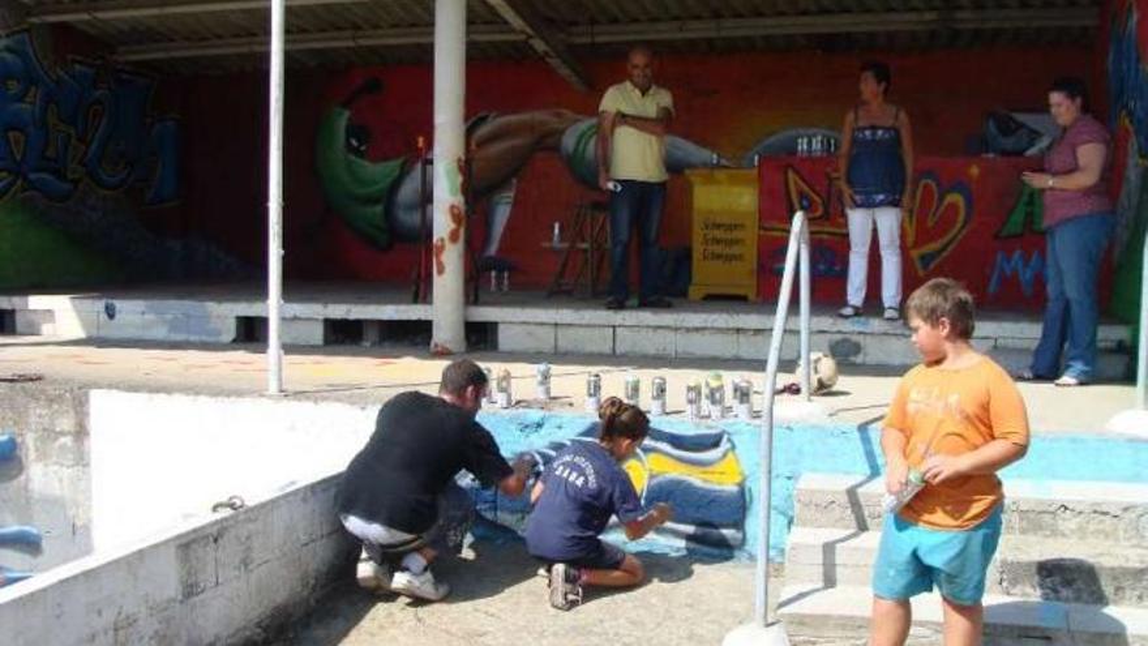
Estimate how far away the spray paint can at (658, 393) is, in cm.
605.5
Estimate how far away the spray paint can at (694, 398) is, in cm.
598.4
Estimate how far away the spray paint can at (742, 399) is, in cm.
596.1
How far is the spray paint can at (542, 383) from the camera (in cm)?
642.6
